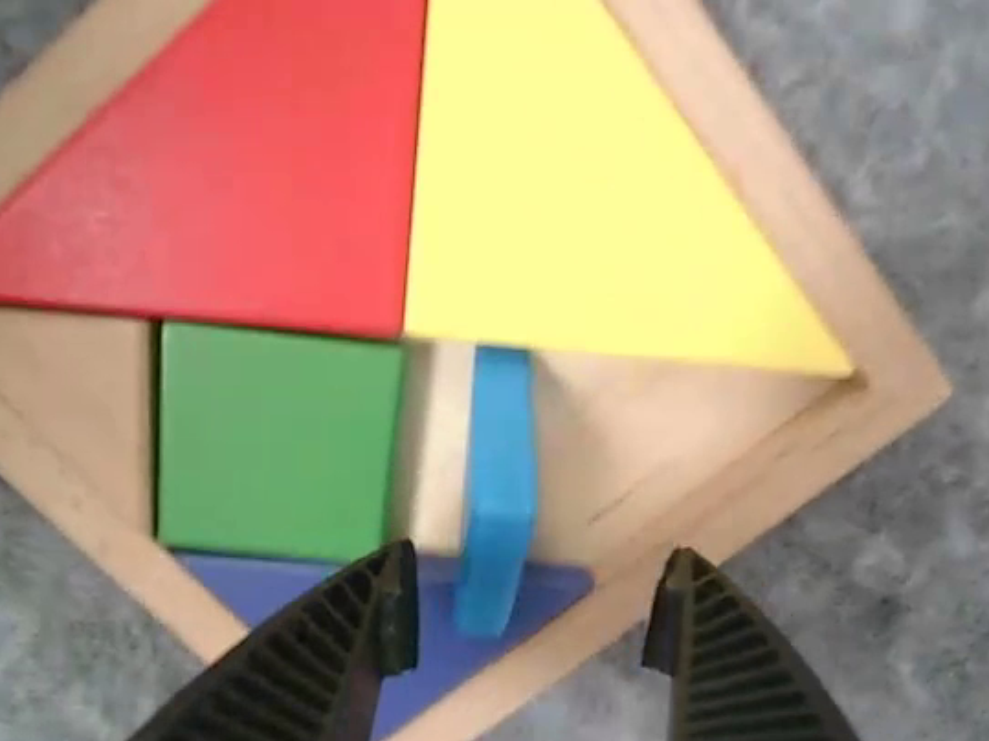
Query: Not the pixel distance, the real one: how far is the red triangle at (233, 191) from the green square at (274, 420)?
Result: ~1.3 inches.
